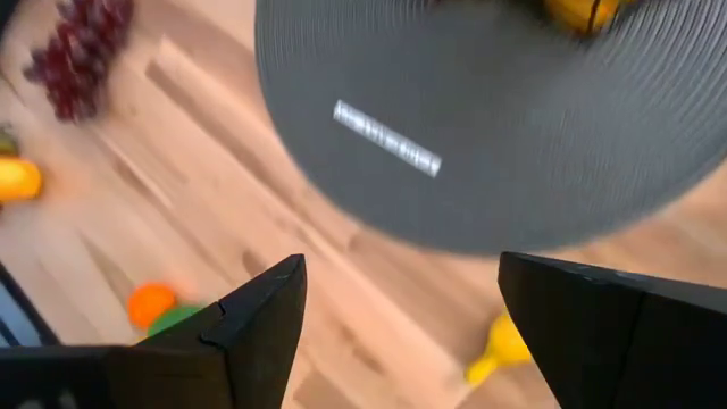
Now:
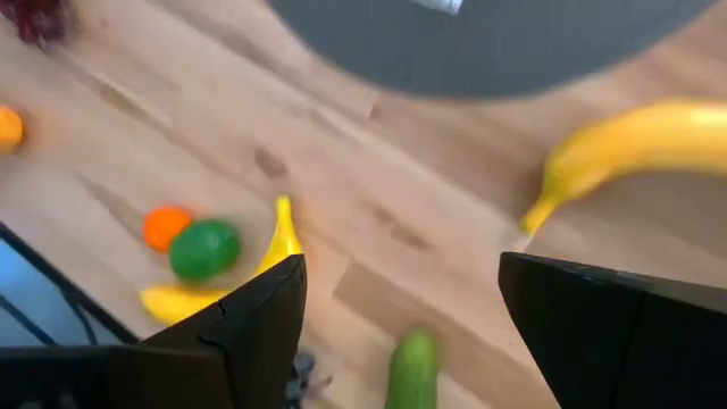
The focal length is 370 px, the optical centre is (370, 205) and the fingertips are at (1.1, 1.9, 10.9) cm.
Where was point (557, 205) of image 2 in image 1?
[498, 364]
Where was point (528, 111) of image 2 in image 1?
[485, 271]
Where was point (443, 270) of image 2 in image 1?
[394, 397]
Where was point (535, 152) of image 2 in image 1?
[485, 308]
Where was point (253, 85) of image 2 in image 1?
[251, 194]
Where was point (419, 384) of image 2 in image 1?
out of view
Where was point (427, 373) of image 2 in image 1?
out of view
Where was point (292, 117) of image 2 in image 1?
[280, 230]
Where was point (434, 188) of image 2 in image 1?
[396, 320]
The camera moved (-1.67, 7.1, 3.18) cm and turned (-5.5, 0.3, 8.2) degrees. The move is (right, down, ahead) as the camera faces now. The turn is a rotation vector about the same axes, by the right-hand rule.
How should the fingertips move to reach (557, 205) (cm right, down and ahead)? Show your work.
Match in image 1: (498, 364)
Lens distortion: small
With the camera's turn undone = (498, 364) rotated by (5.5, -0.3, -8.2) degrees = (510, 305)
Disparity in y = 305 - 205 = 100 px
Pixels from centre = 305 - 205 = 100 px
Depth = (focal length × move down - pixels from centre × move ahead) / disparity = (370 × 7.1 - 100 × 3.18) / 100 = (2627 - 318) / 100 = 2309 / 100 = 23.1 cm
Right of the camera = (x - centre x) × depth / focal length = (557 - 370) × 23.1 / 370 = 11.7 cm
Down from the camera = (y - centre y) × depth / focal length = (205 - 205) × 23.1 / 370 = 0.0 cm
From the fingertips = (right, down, depth) - fingertips = (11.7, 0.0, 23.1) - (1.1, 1.9, 10.9) = (10.6, -1.9, 12.2) cm
Is that point where the fingertips would close? no
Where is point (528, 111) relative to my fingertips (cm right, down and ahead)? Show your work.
Match in image 1: (485, 271)
Lens distortion: small
With the camera's turn undone = (485, 271) rotated by (5.5, -0.3, -8.2) degrees = (487, 218)
Disparity in y = 218 - 111 = 107 px
Pixels from centre = 218 - 205 = 13 px
Depth = (focal length × move down - pixels from centre × move ahead) / disparity = (370 × 7.1 - 13 × 3.18) / 107 = (2627 - 41.34) / 107 = 2585.66 / 107 = 24.2 cm
Right of the camera = (x - centre x) × depth / focal length = (528 - 370) × 24.2 / 370 = 10.3 cm
Down from the camera = (y - centre y) × depth / focal length = (111 - 205) × 24.2 / 370 = -6.1 cm
From the fingertips = (right, down, depth) - fingertips = (10.3, -6.1, 24.2) - (1.1, 1.9, 10.9) = (9.2, -8.0, 13.3) cm
Is that point where the fingertips would close? no
